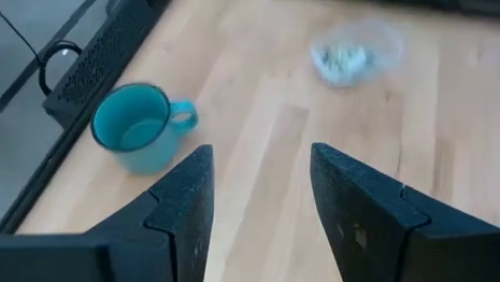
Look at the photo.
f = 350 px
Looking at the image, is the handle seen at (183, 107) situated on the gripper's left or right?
left
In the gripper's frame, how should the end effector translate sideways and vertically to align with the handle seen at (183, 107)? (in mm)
left: 75 millimeters and down: 135 millimeters
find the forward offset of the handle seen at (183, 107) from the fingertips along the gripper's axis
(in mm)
371 millimeters
